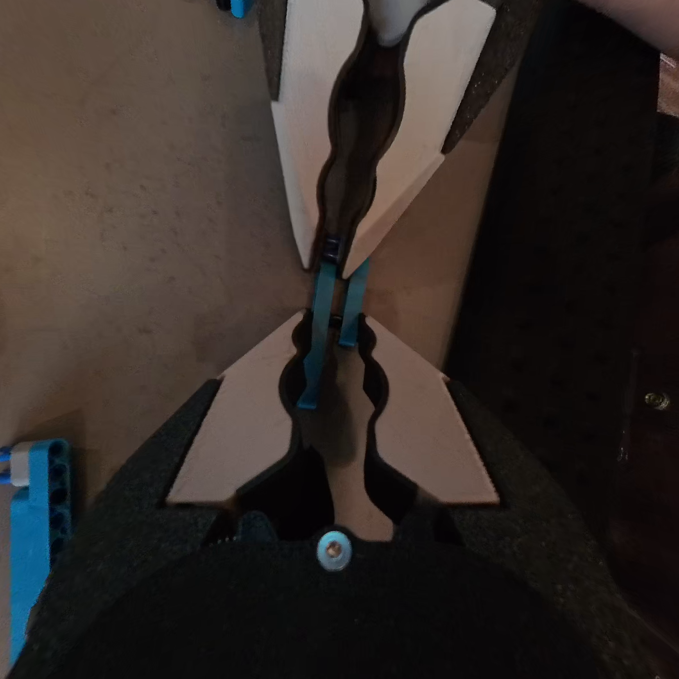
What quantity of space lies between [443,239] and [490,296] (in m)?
0.043

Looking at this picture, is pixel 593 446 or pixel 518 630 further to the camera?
pixel 593 446

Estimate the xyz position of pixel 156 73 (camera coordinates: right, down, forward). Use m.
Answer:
(-0.089, -0.131, 0.158)

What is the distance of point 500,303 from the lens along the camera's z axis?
0.164 m

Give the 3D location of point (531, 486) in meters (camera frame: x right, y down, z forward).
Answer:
(0.040, 0.031, 0.065)

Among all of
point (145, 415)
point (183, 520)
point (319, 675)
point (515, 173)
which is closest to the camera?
point (319, 675)

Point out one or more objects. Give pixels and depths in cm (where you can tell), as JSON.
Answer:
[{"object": "tan table", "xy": [126, 215], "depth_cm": 14.3}, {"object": "grey connector", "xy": [20, 465], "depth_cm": 10.8}, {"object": "short beam", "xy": [351, 308], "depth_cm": 15.5}, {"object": "long beam", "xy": [316, 349]}]

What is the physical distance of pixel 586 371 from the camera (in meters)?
0.165

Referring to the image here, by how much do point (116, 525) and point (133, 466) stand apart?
0.044 feet

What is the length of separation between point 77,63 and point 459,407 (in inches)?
8.73

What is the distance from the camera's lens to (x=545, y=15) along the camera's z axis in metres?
0.220

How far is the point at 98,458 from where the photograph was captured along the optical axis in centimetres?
12.3

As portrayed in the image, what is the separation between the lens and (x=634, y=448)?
17.1 cm

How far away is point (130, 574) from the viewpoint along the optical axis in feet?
0.167

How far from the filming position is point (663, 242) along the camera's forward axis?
19.6 cm

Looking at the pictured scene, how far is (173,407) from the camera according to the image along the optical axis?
5.25 inches

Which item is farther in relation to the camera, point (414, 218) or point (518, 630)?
point (414, 218)

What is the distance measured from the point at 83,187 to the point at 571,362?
248mm
